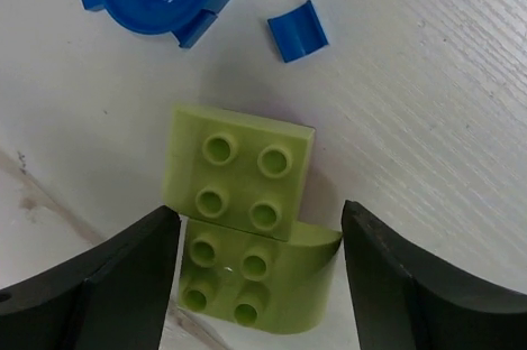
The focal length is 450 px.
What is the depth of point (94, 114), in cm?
17.4
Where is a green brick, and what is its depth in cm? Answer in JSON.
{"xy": [236, 168], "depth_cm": 12.6}
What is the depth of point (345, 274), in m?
0.169
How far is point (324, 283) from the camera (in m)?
0.141
